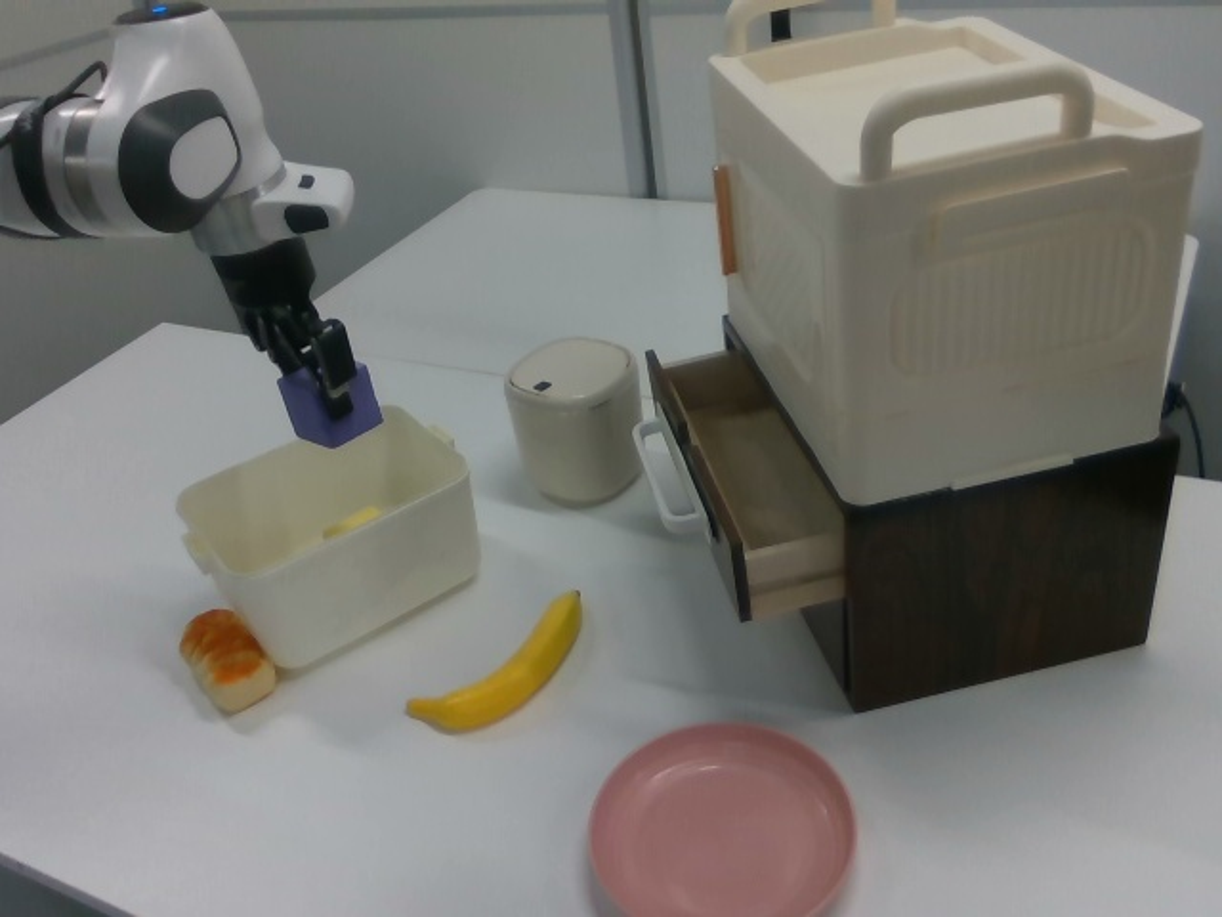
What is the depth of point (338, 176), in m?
0.926
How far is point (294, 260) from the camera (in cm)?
93.9
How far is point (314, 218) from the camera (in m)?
0.901
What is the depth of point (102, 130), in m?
0.766
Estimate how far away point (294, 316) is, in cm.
95.6
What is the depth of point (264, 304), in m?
0.942
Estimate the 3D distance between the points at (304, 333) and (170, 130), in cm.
22.7
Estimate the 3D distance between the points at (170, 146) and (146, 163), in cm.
2.0
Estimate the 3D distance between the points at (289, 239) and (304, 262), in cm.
2.3
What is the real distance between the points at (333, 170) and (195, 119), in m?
0.153
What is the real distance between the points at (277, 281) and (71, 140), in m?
0.198
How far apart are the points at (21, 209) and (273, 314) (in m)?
0.220
